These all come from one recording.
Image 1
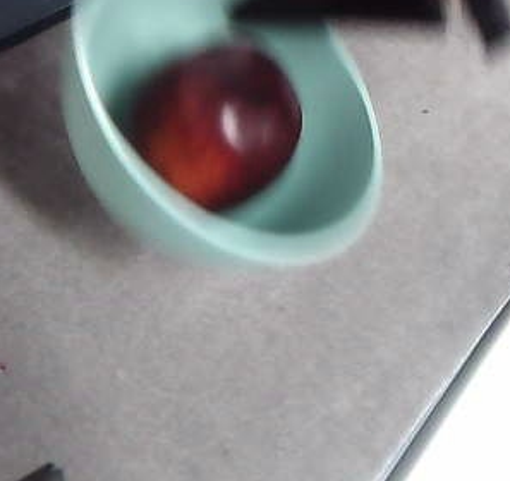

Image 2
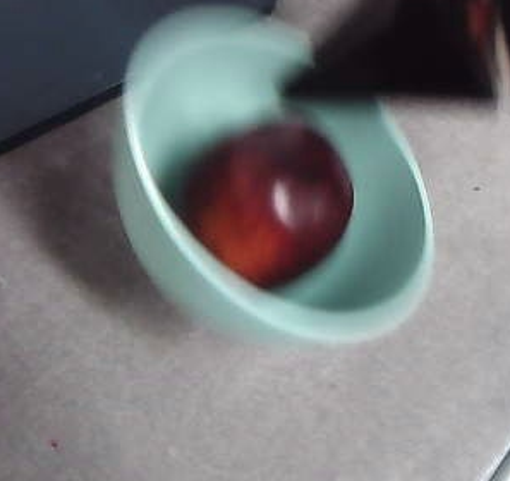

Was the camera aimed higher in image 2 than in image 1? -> yes
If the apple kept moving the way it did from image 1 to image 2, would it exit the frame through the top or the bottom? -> the bottom
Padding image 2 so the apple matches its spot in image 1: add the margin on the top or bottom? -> bottom
